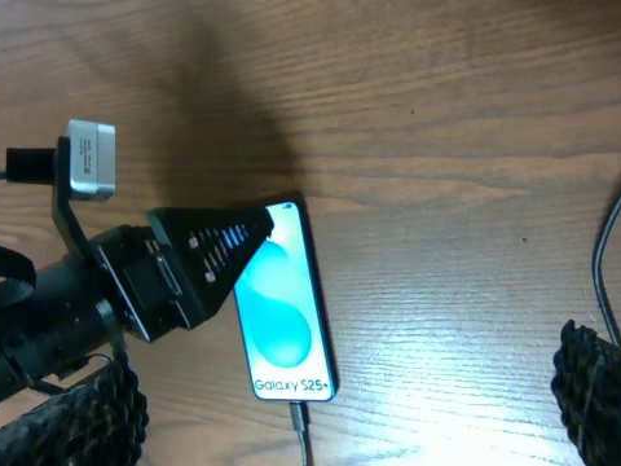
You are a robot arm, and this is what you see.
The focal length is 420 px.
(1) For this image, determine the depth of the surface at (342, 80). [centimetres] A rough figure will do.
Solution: 30 centimetres
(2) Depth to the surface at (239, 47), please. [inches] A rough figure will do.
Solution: 13 inches
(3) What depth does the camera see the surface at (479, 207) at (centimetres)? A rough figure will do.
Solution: 27 centimetres
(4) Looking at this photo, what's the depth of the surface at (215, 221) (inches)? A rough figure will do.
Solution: 10 inches
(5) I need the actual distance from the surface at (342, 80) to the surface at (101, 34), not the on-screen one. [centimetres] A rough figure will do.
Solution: 25 centimetres
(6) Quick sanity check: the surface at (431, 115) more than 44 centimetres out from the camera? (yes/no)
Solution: no
